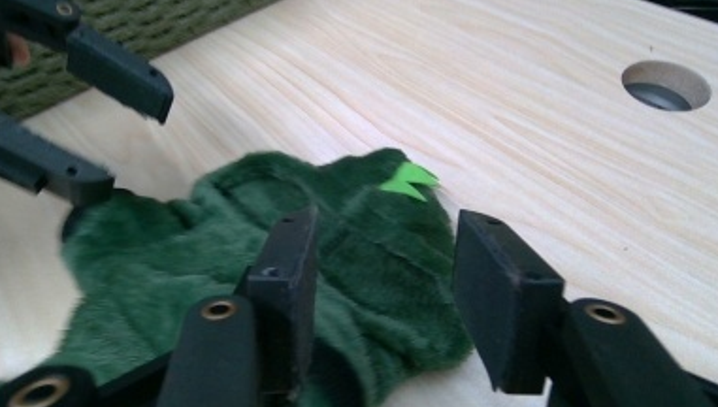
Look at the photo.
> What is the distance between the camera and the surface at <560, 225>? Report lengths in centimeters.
Roughly 21.2 centimeters.
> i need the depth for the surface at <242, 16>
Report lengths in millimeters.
Roughly 344 millimeters.
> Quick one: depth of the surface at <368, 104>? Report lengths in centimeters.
Roughly 27.3 centimeters.
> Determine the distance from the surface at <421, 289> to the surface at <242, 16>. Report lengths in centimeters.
Roughly 28.6 centimeters.
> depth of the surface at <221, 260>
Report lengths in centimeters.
Roughly 17.6 centimeters.
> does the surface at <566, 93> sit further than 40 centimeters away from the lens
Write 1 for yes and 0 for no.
0
